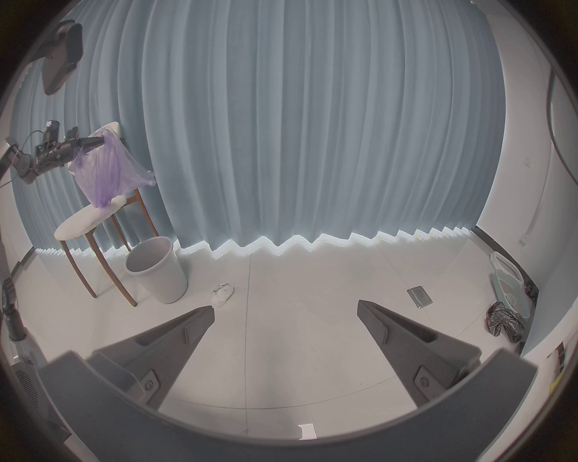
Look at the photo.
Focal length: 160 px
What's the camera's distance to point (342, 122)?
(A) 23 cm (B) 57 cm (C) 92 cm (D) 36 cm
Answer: (B)
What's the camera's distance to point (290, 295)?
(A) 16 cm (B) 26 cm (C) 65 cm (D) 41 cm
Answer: (C)
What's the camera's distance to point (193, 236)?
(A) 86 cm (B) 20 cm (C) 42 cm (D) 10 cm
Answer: (A)
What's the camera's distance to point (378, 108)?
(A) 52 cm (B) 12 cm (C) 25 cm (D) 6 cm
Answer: (A)
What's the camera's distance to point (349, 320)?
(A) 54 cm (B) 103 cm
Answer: (A)
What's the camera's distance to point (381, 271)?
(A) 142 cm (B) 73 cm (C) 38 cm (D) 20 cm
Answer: (B)
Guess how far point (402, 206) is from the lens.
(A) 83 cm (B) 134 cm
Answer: (A)
